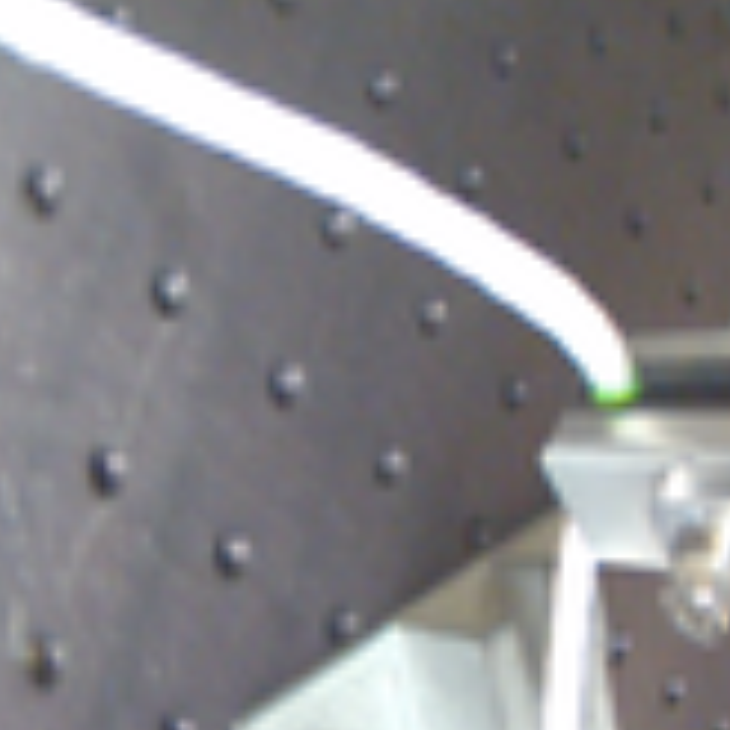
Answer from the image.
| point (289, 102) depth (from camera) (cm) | 16.8 |
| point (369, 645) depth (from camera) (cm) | 16.7 |
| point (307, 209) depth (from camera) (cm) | 16.8 |
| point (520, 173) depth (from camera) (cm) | 20.1 |
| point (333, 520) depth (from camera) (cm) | 16.7 |
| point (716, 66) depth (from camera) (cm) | 25.0 |
